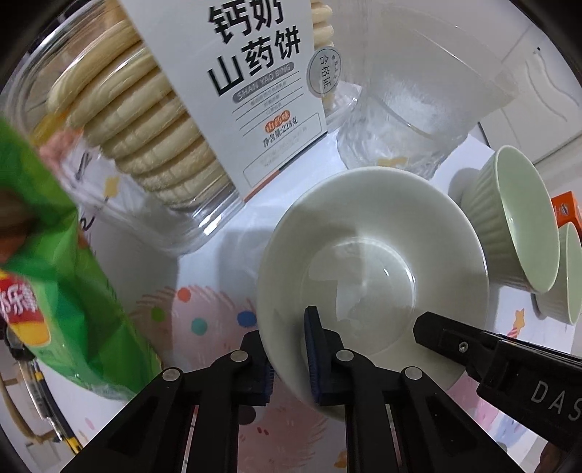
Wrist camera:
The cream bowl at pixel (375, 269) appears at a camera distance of 13 cm.
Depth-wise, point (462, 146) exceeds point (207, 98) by 9 cm.
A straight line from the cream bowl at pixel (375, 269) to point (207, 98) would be 13 cm long.
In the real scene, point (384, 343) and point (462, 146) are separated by 20 cm, point to point.
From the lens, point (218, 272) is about 14 cm away.
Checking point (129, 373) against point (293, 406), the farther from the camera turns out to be point (293, 406).
